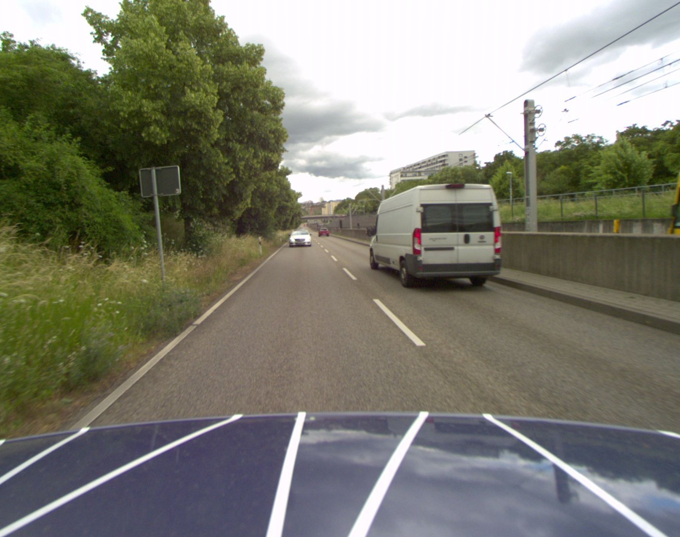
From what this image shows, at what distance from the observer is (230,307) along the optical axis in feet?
26.3

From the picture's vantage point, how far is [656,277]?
21.8 feet

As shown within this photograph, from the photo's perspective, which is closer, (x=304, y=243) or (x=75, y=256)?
(x=75, y=256)

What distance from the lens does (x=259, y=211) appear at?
27270mm

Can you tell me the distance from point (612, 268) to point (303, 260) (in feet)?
41.6

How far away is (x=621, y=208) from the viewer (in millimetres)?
19552

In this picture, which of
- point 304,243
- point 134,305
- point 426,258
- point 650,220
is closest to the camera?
point 134,305

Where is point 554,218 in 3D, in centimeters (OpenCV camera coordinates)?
(1275, -312, 2324)

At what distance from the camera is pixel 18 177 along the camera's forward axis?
7.57 meters

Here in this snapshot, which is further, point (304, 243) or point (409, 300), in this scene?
point (304, 243)

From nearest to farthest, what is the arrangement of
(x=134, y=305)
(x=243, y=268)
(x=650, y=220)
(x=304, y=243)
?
(x=134, y=305)
(x=243, y=268)
(x=650, y=220)
(x=304, y=243)

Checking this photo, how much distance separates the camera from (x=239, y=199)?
1449cm

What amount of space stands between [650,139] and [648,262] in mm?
62439

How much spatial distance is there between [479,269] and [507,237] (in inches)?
30.9

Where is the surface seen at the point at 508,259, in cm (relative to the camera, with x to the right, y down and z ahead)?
(305, -19, 709)

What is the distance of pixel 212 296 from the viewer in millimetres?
8959

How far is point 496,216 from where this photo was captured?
6887mm

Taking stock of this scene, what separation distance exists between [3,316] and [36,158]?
552cm

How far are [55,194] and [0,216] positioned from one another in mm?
1140

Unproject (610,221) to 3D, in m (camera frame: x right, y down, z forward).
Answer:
(12.80, -2.36, 18.74)

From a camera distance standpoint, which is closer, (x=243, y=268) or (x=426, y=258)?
(x=426, y=258)

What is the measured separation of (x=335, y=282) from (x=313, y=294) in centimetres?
200

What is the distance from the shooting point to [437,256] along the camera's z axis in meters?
7.00
